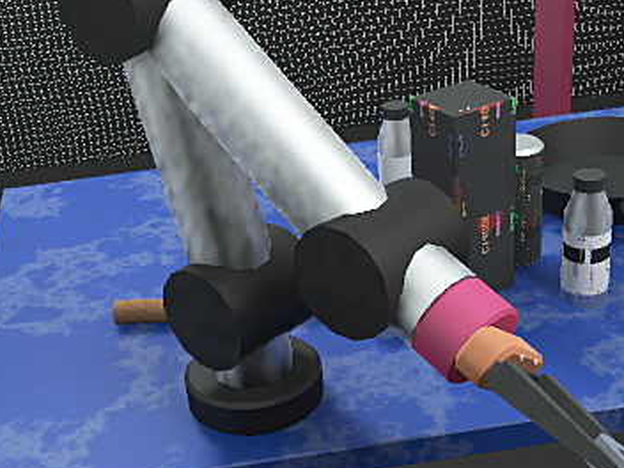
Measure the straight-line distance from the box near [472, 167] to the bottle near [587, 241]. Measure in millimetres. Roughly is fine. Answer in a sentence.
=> The distance from the box near [472, 167] to the bottle near [587, 241] is 132mm.
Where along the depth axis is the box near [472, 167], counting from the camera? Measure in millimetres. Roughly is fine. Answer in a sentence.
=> From where the picture was taken, the box near [472, 167] is about 1077mm away.
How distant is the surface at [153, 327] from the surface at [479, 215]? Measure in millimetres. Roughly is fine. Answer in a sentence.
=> Measured point to point, the surface at [479, 215] and the surface at [153, 327] are 348mm apart.
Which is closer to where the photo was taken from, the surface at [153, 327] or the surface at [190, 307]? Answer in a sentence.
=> Of the surface at [153, 327] and the surface at [190, 307], the camera is closer to the surface at [190, 307].
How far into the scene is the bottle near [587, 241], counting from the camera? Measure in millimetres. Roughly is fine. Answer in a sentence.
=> The depth at the bottle near [587, 241] is 1082mm.
